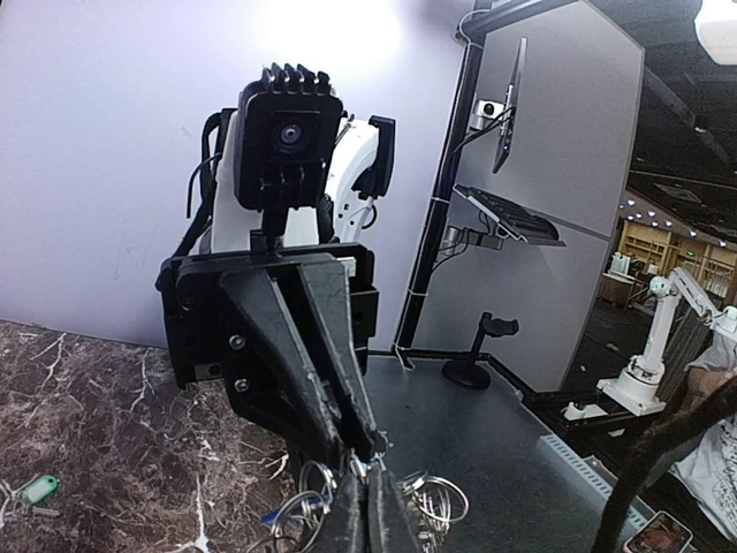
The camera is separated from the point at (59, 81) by 0.528 m.
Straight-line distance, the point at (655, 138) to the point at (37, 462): 5.413 m.
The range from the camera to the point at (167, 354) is 0.645 m.
